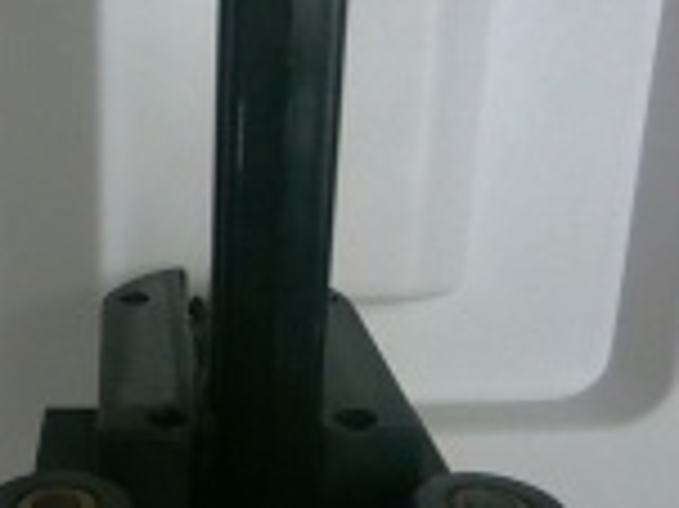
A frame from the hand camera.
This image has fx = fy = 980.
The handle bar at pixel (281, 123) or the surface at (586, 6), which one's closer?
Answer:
the handle bar at pixel (281, 123)
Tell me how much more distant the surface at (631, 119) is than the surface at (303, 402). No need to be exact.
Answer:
10 cm
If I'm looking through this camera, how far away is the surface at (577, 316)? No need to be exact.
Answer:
18 cm
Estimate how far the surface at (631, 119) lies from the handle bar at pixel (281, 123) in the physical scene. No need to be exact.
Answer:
11 cm
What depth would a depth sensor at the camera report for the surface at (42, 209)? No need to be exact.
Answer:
14 cm
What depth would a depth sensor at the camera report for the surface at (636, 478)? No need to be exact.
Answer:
19 cm
